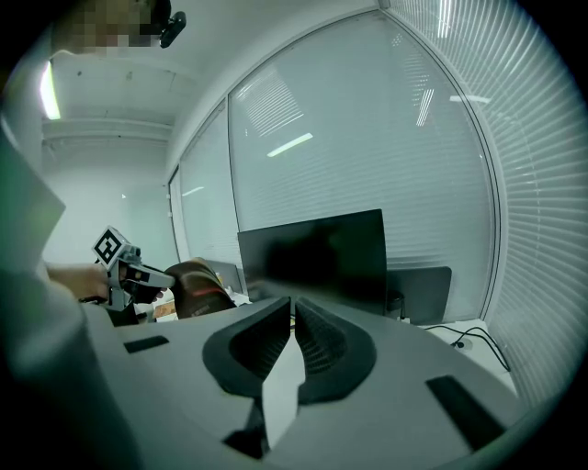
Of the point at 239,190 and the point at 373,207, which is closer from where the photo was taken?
the point at 373,207

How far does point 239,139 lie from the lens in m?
0.735

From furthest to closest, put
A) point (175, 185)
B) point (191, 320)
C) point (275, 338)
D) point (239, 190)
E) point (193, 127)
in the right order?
point (175, 185) → point (193, 127) → point (239, 190) → point (275, 338) → point (191, 320)

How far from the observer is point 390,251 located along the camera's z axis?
1.361ft

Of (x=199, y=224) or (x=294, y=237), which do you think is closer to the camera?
(x=294, y=237)

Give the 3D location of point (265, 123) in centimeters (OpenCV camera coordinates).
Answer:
(-15.6, -57.5, 61.0)

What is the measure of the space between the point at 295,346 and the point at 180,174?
6.996 feet

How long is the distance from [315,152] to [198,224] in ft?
4.084

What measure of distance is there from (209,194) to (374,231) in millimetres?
1178

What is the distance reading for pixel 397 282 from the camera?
376mm

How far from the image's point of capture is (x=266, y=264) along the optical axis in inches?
20.43

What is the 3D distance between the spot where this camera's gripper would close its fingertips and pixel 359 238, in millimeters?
267

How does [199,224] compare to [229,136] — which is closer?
[229,136]

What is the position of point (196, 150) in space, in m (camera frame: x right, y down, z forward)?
(-1.028, -0.858, 1.129)

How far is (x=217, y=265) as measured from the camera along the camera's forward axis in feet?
3.264

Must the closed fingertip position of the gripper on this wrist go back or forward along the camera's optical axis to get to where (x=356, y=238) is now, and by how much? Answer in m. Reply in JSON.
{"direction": "forward", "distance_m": 0.214}

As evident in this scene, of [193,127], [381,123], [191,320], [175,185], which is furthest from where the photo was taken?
[175,185]

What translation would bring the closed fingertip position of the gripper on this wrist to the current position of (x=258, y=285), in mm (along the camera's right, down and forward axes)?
(-154, 173, 465)

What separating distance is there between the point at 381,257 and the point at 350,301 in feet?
0.485

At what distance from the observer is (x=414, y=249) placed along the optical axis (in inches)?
14.62

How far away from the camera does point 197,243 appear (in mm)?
1261

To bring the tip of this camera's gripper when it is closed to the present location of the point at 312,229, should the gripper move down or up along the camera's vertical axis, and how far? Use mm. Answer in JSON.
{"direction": "up", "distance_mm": 64}

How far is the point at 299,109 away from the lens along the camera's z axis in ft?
1.661

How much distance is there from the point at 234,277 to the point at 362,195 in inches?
35.35

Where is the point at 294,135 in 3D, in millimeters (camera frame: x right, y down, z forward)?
(-6, -430, 539)

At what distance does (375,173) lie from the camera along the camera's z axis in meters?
0.407

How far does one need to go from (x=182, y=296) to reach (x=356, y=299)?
0.407 m
